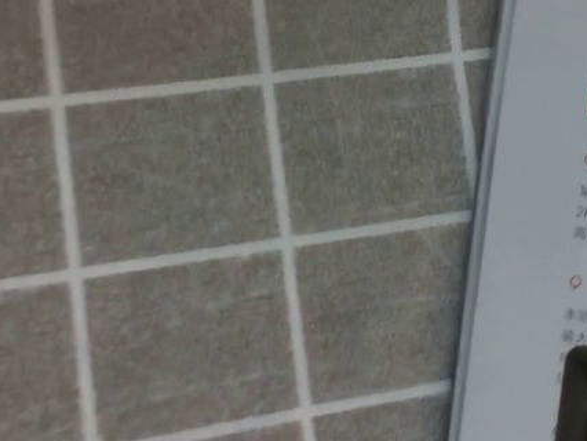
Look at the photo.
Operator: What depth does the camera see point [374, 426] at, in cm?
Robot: Approx. 22.2 centimetres.
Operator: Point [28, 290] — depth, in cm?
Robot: Approx. 20.7 centimetres.
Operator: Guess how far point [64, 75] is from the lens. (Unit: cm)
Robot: Approx. 21.3 centimetres.
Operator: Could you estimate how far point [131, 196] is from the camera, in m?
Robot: Approx. 0.213 metres.
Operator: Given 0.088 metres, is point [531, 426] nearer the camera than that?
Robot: No.
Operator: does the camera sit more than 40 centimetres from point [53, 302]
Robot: No.
